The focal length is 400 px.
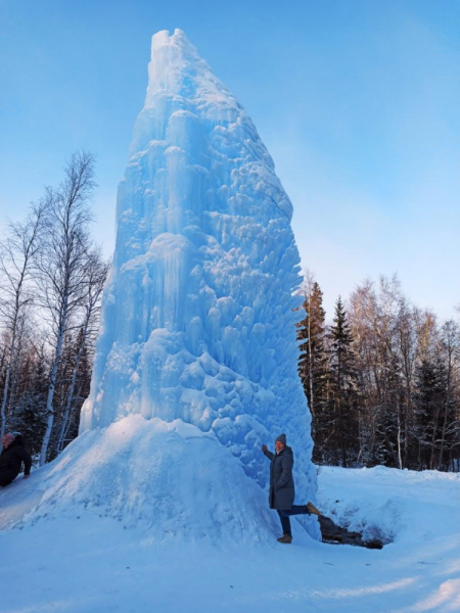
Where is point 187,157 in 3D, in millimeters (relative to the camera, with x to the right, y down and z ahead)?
(-638, -2236, 5938)

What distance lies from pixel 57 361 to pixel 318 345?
1251 centimetres

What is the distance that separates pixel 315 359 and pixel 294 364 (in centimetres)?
1322

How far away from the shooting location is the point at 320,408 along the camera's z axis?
18906 mm

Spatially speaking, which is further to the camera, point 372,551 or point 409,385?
point 409,385

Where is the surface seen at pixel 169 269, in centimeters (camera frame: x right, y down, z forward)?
(-85, -52, 554)

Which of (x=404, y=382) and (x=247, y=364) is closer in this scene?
(x=247, y=364)

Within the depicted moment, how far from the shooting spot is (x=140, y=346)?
17.8ft

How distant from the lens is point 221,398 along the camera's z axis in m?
5.09

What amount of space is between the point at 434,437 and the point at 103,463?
63.2 feet

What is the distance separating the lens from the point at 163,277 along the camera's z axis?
5.58 meters

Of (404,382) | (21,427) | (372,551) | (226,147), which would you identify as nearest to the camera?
(372,551)

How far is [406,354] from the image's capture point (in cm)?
1988

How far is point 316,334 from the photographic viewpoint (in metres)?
19.4

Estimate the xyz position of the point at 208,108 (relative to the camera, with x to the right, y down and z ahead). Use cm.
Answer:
(-36, -325, 649)

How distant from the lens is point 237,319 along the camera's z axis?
5.54 meters

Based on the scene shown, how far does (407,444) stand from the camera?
1844cm

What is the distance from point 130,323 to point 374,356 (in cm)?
1961

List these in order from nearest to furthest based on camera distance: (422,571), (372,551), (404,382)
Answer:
(422,571), (372,551), (404,382)

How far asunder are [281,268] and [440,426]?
61.7 feet

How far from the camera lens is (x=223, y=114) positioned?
6492mm

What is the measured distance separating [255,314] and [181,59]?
4712 mm

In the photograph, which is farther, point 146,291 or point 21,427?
point 21,427
